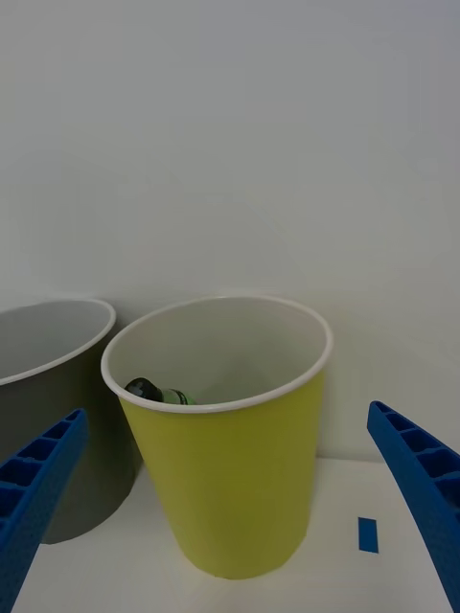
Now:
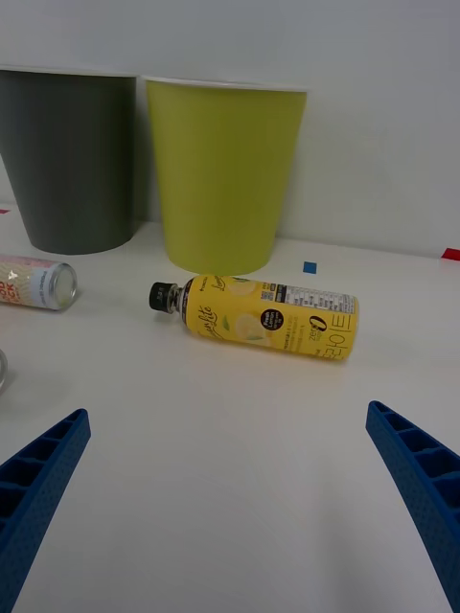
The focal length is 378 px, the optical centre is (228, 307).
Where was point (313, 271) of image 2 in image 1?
[373, 546]
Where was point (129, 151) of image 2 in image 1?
[114, 406]
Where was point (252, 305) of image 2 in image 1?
out of view
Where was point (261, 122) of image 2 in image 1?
[263, 433]
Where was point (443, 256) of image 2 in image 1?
out of view
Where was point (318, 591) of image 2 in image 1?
out of view
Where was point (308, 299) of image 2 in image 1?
out of view
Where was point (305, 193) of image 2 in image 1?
[345, 409]
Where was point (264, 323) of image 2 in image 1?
out of view
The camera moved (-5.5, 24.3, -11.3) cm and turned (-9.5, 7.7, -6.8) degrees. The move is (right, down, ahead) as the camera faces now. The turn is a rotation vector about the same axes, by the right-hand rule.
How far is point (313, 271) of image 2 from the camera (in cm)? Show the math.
Match in image 1: (373, 546)
Lens distortion: small
Corrected for the turn = (373, 546) rotated by (9.5, -7.7, 6.8) degrees = (286, 470)
Disparity in y = 470 - 271 = 199 px
Pixels from centre = 470 - 307 = 163 px
Depth = (focal length * move down - pixels from centre * move ahead) / disparity = (378 * 24.3 - 163 * (-11.3)) / 199 = (9185.4 - (-1841.9)) / 199 = 11027.3 / 199 = 55.4 cm
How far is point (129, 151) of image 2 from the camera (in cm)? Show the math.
Match in image 1: (114, 406)
Lens distortion: small
Corrected for the turn = (114, 406) rotated by (9.5, -7.7, 6.8) degrees = (52, 327)
Disparity in y = 327 - 151 = 176 px
Pixels from centre = 327 - 307 = 20 px
Depth = (focal length * move down - pixels from centre * move ahead) / disparity = (378 * 24.3 - 20 * (-11.3)) / 176 = (9185.4 - (-226)) / 176 = 9411.4 / 176 = 53.5 cm
